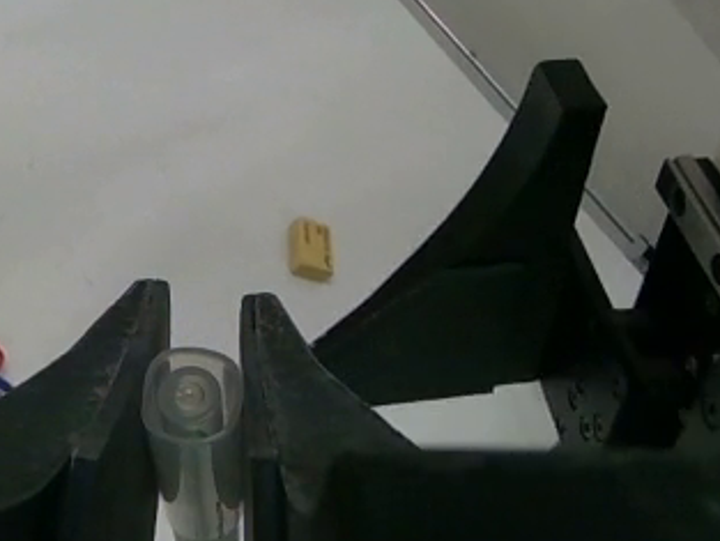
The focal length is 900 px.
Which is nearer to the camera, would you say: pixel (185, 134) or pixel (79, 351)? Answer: Pixel (79, 351)
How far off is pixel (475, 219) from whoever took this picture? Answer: 9.0 inches
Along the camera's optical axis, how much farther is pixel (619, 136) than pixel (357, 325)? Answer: 22.4 inches
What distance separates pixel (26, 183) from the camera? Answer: 16.8 inches
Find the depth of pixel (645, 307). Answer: 8.7 inches
